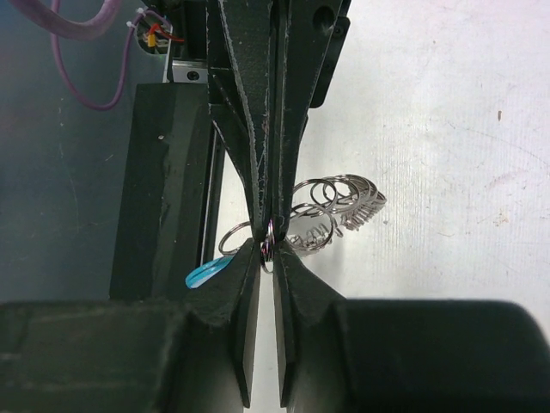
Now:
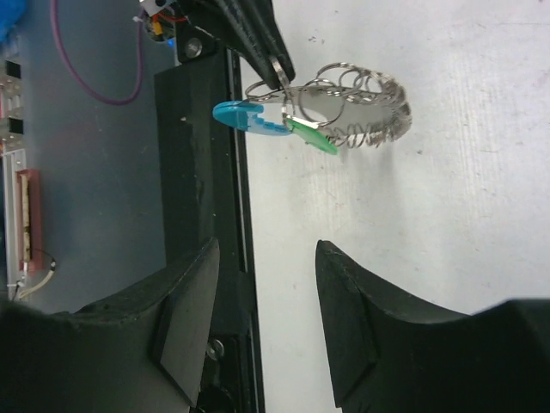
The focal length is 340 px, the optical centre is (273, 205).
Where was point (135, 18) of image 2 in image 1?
[128, 23]
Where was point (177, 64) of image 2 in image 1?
[164, 81]
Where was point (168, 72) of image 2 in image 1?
[153, 86]
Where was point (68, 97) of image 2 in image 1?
[29, 80]
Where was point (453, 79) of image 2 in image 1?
[423, 165]
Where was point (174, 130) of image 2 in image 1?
[148, 146]
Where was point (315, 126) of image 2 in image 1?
moved
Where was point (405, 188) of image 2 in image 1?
[367, 252]
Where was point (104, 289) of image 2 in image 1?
[27, 298]
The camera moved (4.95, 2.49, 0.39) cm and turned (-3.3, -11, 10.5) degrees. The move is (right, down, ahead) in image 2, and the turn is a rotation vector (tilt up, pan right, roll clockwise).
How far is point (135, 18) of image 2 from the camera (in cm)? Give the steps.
In image 1: (128, 23)
Lens distortion: small
Without the rotation = (128, 23) rotated by (3.3, 11, -10.5) degrees = (166, 34)
Disparity in x = 166 − 135 = 31 px
Pixels from centre = 166 − 273 = -107 px
Depth = (focal length × move right − pixels from centre × move ahead) / disparity = (340 × 4.95 − (-107) × 0.39) / 31 = (1683 − (-41.73)) / 31 = 1724.73 / 31 = 55.6 cm
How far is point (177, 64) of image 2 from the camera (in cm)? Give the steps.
In image 1: (164, 81)
Lens distortion: small
Without the rotation = (164, 81) rotated by (3.3, 11, -10.5) degrees = (209, 81)
Disparity in x = 209 − 177 = 32 px
Pixels from centre = 209 − 273 = -64 px
Depth = (focal length × move right − pixels from centre × move ahead) / disparity = (340 × 4.95 − (-64) × 0.39) / 32 = (1683 − (-24.96)) / 32 = 1707.96 / 32 = 53.4 cm
